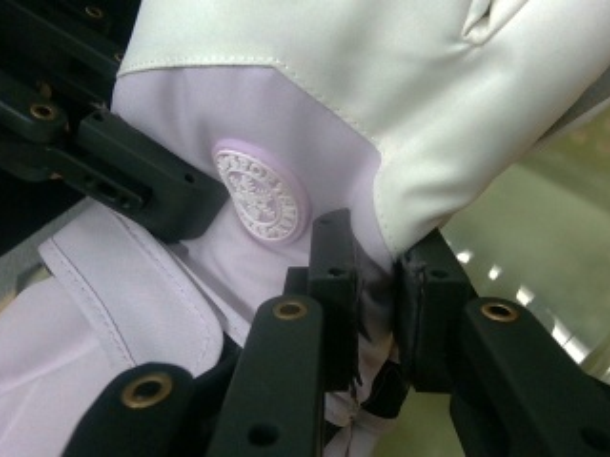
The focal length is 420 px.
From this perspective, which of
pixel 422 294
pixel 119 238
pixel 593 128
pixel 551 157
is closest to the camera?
pixel 422 294

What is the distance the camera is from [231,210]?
10.4 centimetres

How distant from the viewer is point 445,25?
7.1 cm

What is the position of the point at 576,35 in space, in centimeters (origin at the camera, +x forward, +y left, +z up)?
(6.5, -4.4, 3.2)

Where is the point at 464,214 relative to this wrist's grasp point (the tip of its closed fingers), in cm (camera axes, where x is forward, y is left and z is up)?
(13.9, -8.3, 1.5)

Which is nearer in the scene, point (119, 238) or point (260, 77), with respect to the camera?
point (260, 77)

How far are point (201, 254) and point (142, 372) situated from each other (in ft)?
0.180

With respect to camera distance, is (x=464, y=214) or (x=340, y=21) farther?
(x=464, y=214)

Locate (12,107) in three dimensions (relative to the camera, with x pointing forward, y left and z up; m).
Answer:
(0.097, 0.066, 0.027)

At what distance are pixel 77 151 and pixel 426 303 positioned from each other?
0.095 metres

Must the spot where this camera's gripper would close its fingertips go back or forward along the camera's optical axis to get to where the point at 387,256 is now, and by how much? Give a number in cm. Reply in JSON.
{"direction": "back", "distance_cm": 2.4}

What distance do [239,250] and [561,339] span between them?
0.173 meters

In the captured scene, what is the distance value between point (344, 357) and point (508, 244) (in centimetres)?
18.7

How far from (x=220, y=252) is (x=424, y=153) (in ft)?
0.186

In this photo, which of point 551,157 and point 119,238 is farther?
point 551,157

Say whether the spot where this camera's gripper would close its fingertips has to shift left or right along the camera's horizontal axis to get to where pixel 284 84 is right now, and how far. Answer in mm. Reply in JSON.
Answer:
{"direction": "left", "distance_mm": 19}

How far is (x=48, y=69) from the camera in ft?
0.439

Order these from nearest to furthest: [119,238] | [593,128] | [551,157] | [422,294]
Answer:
1. [422,294]
2. [119,238]
3. [593,128]
4. [551,157]

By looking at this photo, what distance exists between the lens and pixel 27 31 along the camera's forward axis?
12.7 centimetres

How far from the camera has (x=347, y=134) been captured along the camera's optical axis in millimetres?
83

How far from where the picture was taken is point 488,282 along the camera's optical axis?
0.722 ft

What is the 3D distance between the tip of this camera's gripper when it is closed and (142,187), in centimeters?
6.2

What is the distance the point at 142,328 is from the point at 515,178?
0.751ft

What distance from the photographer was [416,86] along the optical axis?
0.075 meters

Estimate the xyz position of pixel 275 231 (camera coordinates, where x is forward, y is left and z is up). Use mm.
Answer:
(96, 7, -1)

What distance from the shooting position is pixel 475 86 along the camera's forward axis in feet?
0.234

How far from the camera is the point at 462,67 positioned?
7.1 cm
